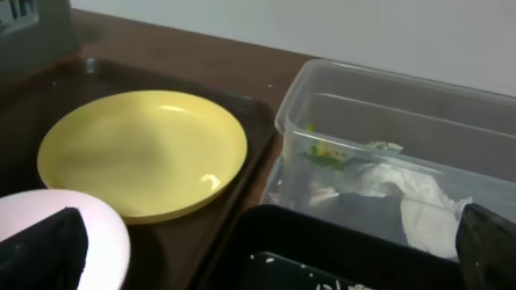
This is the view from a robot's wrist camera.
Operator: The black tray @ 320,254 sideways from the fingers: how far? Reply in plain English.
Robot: Close to 0.04m right.
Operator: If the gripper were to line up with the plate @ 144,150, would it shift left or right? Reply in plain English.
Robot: Pretty sure it's left.
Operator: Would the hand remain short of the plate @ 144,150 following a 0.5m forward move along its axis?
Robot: No.
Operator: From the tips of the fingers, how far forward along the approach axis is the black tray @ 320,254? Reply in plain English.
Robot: Around 0.13m forward.
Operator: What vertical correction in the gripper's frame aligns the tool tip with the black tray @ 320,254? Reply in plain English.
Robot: Move the gripper 0.14m down.
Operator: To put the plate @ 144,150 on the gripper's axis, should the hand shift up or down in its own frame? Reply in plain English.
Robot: You'd move down.
